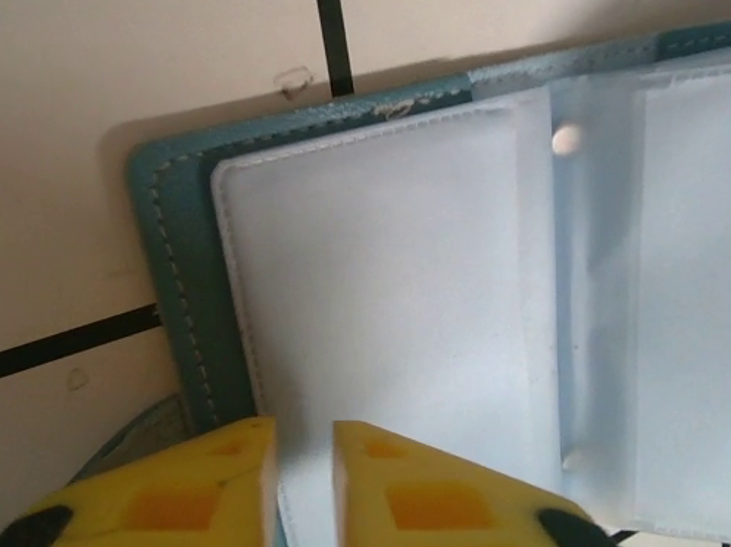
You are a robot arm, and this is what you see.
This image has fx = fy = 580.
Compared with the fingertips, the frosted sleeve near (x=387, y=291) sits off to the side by 14 millimeters right.
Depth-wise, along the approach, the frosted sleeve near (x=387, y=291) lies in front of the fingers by 15 millimeters.
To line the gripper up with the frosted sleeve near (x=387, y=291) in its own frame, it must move 20 millimeters up.
